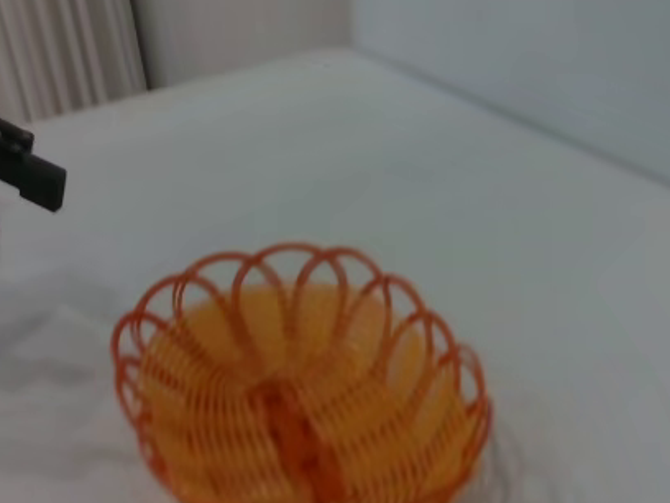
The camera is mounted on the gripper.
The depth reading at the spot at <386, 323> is 41.7 cm.
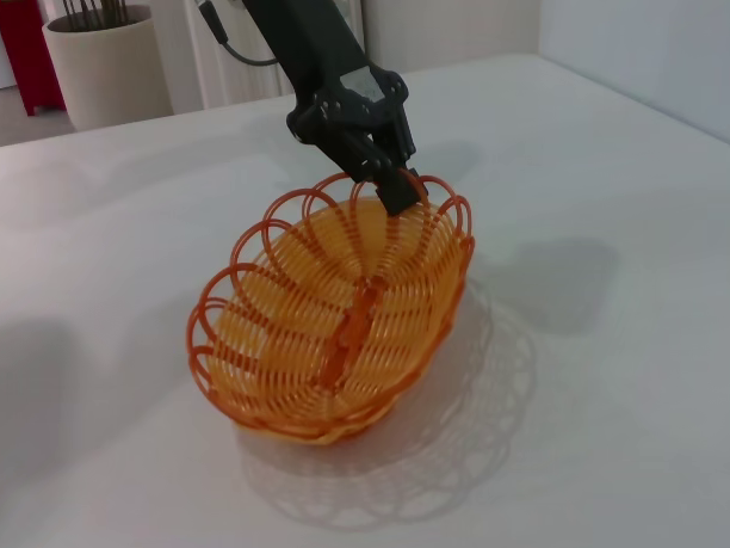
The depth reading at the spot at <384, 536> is 27.8 cm.
